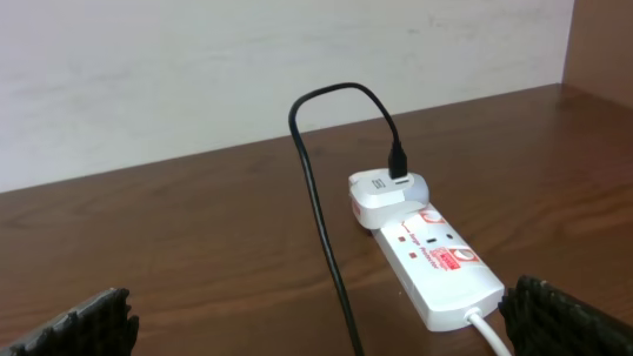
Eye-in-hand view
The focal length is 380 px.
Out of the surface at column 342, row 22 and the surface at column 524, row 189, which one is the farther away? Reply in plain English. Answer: The surface at column 342, row 22 is further.
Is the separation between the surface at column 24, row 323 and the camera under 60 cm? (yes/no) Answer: yes
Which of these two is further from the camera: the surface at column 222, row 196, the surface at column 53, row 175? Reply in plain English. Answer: That would be the surface at column 53, row 175.
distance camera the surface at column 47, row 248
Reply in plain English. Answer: The camera is 43.4 cm from the surface at column 47, row 248.
